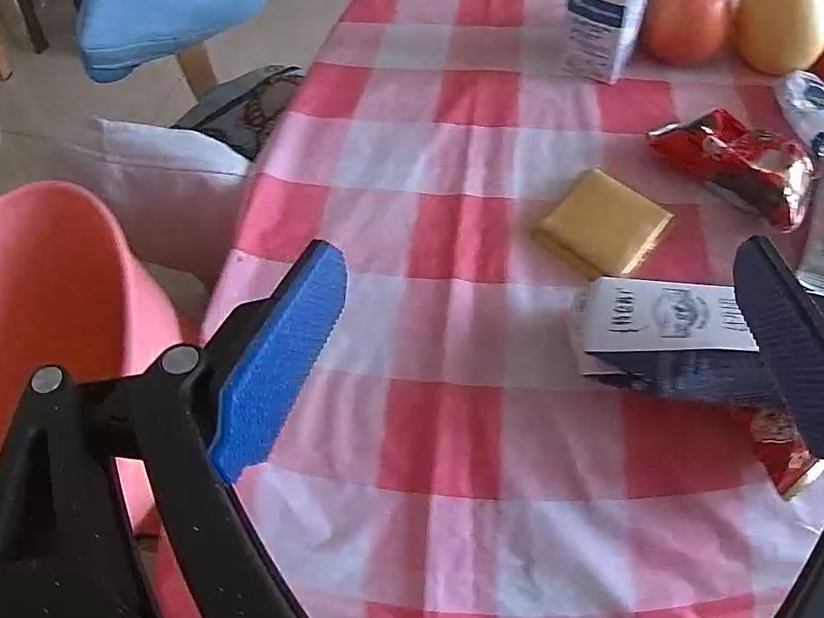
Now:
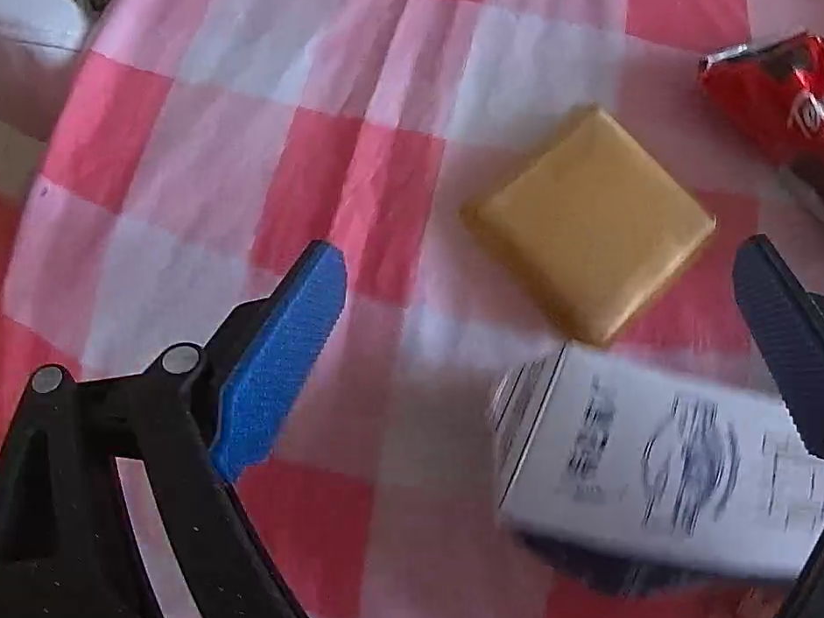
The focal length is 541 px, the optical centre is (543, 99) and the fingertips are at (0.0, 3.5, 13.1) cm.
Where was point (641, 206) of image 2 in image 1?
[628, 212]
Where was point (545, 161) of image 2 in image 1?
[570, 199]
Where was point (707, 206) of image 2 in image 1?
[667, 208]
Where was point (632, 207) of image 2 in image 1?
[623, 212]
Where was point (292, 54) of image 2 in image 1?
[410, 166]
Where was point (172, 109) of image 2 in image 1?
[333, 203]
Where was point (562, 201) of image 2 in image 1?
[584, 215]
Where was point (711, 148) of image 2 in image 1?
[664, 180]
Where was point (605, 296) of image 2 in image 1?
[617, 256]
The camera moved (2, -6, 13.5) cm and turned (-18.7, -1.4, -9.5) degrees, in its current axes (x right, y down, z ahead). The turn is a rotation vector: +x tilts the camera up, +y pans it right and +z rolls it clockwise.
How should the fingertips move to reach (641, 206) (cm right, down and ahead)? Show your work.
Match in image 1: (628, 212)
Lens distortion: small
Without the rotation = (628, 212) rotated by (18.7, 1.4, 9.5) degrees = (635, 48)
Shift in y = 48 - 206 = -158 px
Pixels from centre = 48 - 99 = -51 px
Depth = (focal length · move down - pixels from centre · move ahead) / shift = (541 · (-6) - (-51) · 13.5) / (-158) = (-3246 - (-688.5)) / (-158) = -2557.5 / (-158) = 16.2 cm
Right of the camera = (x - centre x) · depth / focal length = (641 - 543) · 16.2 / 541 = 2.9 cm
Down from the camera = (y - centre y) · depth / focal length = (206 - 99) · 16.2 / 541 = 3.2 cm
From the fingertips = (right, down, depth) - fingertips = (2.9, 3.2, 16.2) - (0.0, 3.5, 13.1) = (2.9, -0.3, 3.1) cm
If I closed now, would that point be between the fingertips? no
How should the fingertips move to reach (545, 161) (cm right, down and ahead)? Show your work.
Match in image 1: (570, 199)
Lens distortion: small
Without the rotation = (570, 199) rotated by (18.7, 1.4, 9.5) degrees = (581, 26)
Shift in y = 26 - 161 = -135 px
Pixels from centre = 26 - 99 = -73 px
Depth = (focal length · move down - pixels from centre · move ahead) / shift = (541 · (-6) - (-73) · 13.5) / (-135) = (-3246 - (-985.5)) / (-135) = -2260.5 / (-135) = 16.7 cm
Right of the camera = (x - centre x) · depth / focal length = (545 - 543) · 16.7 / 541 = 0.1 cm
Down from the camera = (y - centre y) · depth / focal length = (161 - 99) · 16.7 / 541 = 1.9 cm
From the fingertips = (right, down, depth) - fingertips = (0.1, 1.9, 16.7) - (0.0, 3.5, 13.1) = (0.1, -1.6, 3.6) cm
If I closed now, would that point be between the fingertips? no
